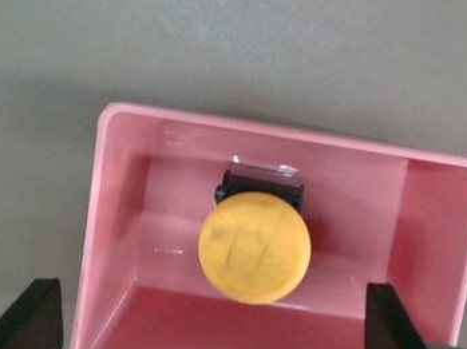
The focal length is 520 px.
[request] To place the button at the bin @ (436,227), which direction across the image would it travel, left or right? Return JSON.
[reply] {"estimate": "right"}
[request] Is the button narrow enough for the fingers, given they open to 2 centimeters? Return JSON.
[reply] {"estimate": false}
